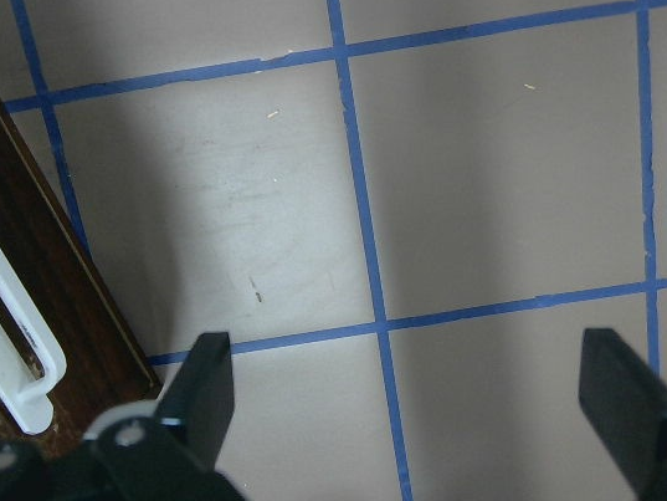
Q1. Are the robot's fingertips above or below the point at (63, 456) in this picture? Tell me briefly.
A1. In the picture, the robot's fingertips are above the point at (63, 456).

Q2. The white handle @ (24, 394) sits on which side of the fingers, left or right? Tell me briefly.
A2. Left!

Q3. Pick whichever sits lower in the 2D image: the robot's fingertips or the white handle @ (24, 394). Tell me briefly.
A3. The white handle @ (24, 394) is lower in the 2D image.

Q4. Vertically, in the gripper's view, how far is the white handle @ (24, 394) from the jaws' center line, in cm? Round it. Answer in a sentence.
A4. I'd say 11 cm down.

